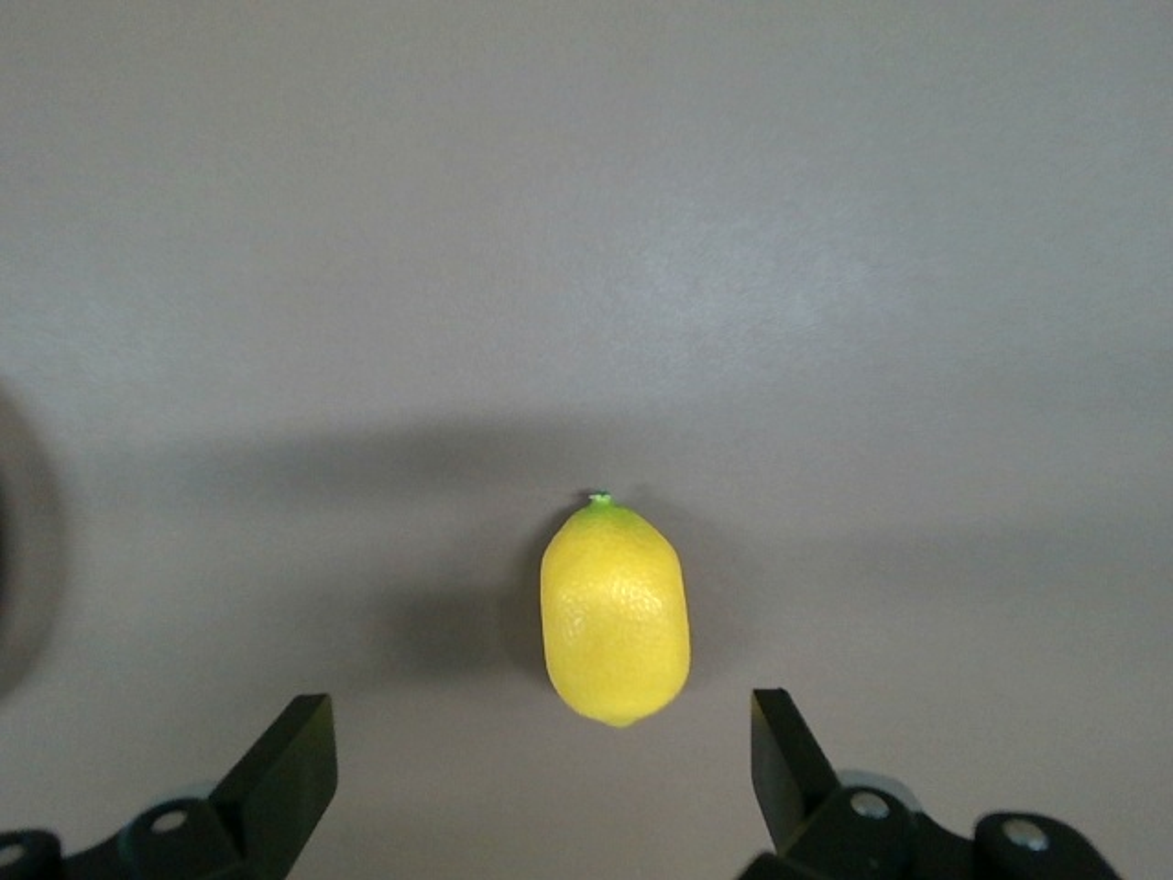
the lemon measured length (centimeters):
9.0
